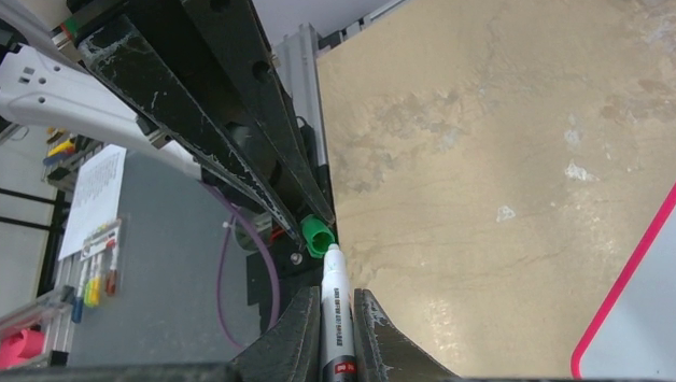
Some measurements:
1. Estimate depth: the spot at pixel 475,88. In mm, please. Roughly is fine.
504
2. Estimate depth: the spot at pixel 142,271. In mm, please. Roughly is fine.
697
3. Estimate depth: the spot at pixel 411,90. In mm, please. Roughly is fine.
554
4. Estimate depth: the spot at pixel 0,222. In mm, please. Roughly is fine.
2397
